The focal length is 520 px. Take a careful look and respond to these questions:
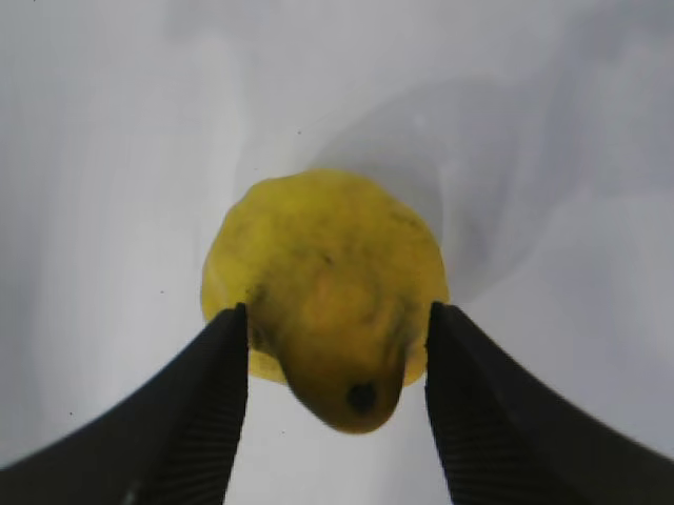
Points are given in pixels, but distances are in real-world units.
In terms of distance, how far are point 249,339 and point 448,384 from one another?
0.167ft

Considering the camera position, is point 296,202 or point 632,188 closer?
point 296,202

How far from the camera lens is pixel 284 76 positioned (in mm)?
187

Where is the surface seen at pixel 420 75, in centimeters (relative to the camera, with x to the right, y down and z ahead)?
(2.9, -5.5, 18.2)

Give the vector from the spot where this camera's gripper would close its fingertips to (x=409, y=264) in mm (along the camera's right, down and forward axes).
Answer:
(19, -17, 13)

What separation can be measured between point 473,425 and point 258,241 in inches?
2.58

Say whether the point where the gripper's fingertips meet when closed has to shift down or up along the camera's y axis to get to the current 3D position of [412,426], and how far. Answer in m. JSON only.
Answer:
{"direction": "down", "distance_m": 0.044}

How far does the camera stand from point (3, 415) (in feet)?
0.650

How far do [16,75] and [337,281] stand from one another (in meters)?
0.160

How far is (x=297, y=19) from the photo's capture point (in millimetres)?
185

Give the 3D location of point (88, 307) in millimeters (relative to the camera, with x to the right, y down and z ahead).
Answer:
(-94, 28, 196)

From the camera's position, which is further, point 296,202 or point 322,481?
point 322,481

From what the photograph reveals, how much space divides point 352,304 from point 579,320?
4.09 inches

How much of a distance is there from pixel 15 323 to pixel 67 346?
2.2 centimetres

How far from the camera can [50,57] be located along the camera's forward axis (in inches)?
7.62

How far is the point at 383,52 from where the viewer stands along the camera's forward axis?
0.183 meters

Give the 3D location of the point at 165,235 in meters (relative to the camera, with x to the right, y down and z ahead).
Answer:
(-0.064, 0.001, 0.191)

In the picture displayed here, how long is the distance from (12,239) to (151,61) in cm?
8.5

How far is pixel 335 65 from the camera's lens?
18.5 cm

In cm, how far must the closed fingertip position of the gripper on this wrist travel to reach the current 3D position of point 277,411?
8.3

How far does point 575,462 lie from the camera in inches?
2.51

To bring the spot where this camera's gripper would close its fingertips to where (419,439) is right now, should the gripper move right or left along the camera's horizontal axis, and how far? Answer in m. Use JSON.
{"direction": "right", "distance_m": 0.030}

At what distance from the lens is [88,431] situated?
0.072m

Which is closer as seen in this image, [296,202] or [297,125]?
[296,202]

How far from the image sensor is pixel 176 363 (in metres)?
0.092
